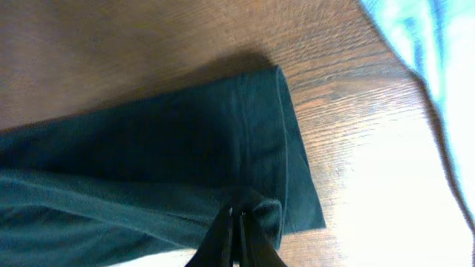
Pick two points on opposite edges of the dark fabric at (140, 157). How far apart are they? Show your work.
Real span: about 12.4 cm
Edge pixels: (127, 105), (164, 251)
Span in the image = sqrt((164 - 127)^2 + (251 - 105)^2) = 151 px
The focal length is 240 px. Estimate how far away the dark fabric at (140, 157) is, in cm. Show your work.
Depth = focal length * real span / span in the image = 240 * 12.4 / 151 = 19.7 cm
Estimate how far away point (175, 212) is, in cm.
18.2
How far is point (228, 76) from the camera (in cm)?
16.1
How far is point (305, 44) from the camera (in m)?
0.15
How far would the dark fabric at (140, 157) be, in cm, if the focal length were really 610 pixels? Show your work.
Depth = focal length * real span / span in the image = 610 * 12.4 / 151 = 50.1 cm
